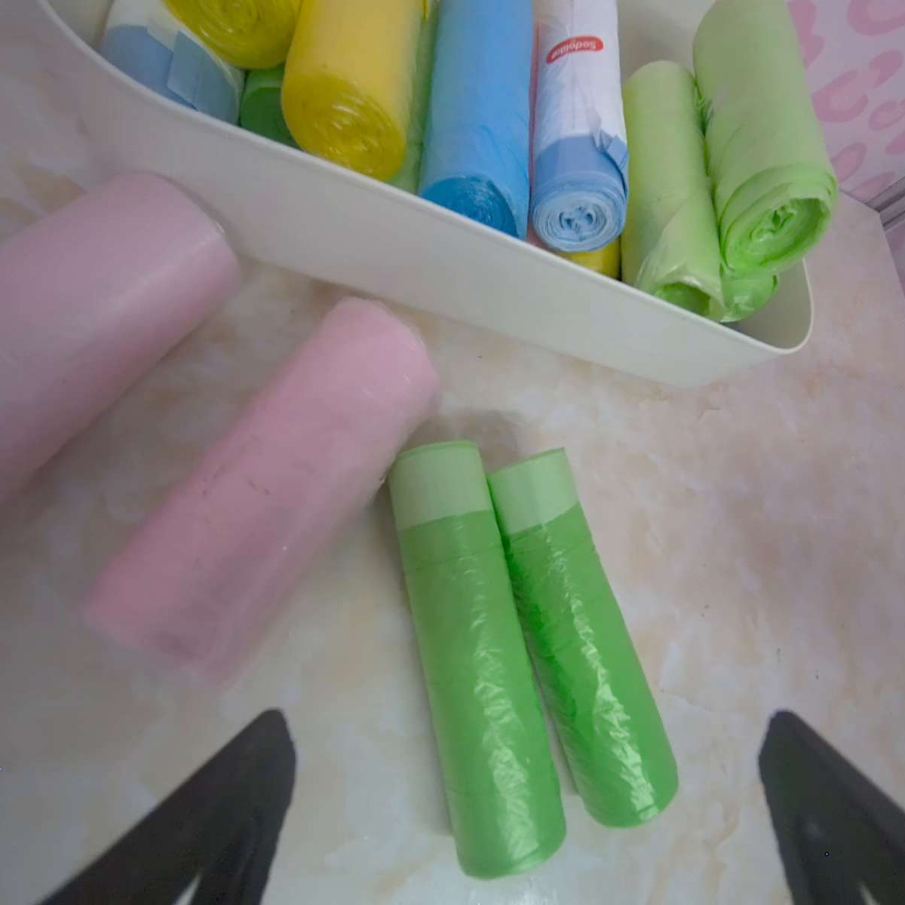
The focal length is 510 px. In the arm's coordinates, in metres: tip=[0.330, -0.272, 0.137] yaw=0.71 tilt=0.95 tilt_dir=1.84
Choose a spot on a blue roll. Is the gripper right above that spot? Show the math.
Blue roll: pixel (479, 118)
Going straight down, the gripper lands at: (361, 693)
Error right in the picture ≈ 0.003 m
Error up in the picture ≈ 0.197 m
Picture right, in the arm's axes = (cos(yaw), sin(yaw)) = (cos(0.71), sin(0.71)) = (0.758, 0.652)
Picture up, in the arm's axes = (-sin(yaw), cos(yaw)) = (-0.652, 0.758)
Move = error right · picture right + error up · picture up = 0.003 · (0.758, 0.652) + 0.197 · (-0.652, 0.758) = (-0.126, 0.151) m
Goal = tip + move = (0.330, -0.272) + (-0.126, 0.151) = (0.204, -0.121) m
Distance to move = √((-0.126)² + 0.151²) = 0.197 m
Lined up (within 0.02 m)? 0.197 ≥ 0.02, so no
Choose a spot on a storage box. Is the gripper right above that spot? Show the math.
Storage box: pixel (313, 218)
Going straight down, the gripper lands at: (361, 693)
Error right in the picture ≈ -0.047 m
Error up in the picture ≈ 0.152 m
Picture right, in the arm's axes = (cos(yaw), sin(yaw)) = (cos(0.71), sin(0.71)) = (0.758, 0.652)
Picture up, in the arm's axes = (-sin(yaw), cos(yaw)) = (-0.652, 0.758)
Move = error right · picture right + error up · picture up = -0.047 · (0.758, 0.652) + 0.152 · (-0.652, 0.758) = (-0.135, 0.085) m
Goal = tip + move = (0.330, -0.272) + (-0.135, 0.085) = (0.195, -0.187) m
Distance to move = √((-0.135)² + 0.085²) = 0.160 m
Lined up (within 0.02 m)? 0.160 ≥ 0.02, so no
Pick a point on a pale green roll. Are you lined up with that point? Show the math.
Pale green roll: pixel (670, 237)
Going straight down, the gripper lands at: (361, 693)
Error right in the picture ≈ 0.098 m
Error up in the picture ≈ 0.180 m
Picture right, in the arm's axes = (cos(yaw), sin(yaw)) = (cos(0.71), sin(0.71)) = (0.758, 0.652)
Picture up, in the arm's axes = (-sin(yaw), cos(yaw)) = (-0.652, 0.758)
Move = error right · picture right + error up · picture up = 0.098 · (0.758, 0.652) + 0.180 · (-0.652, 0.758) = (-0.043, 0.200) m
Goal = tip + move = (0.330, -0.272) + (-0.043, 0.200) = (0.287, -0.072) m
Distance to move = √((-0.043)² + 0.200²) = 0.205 m
Lined up (within 0.02 m)? 0.205 ≥ 0.02, so no
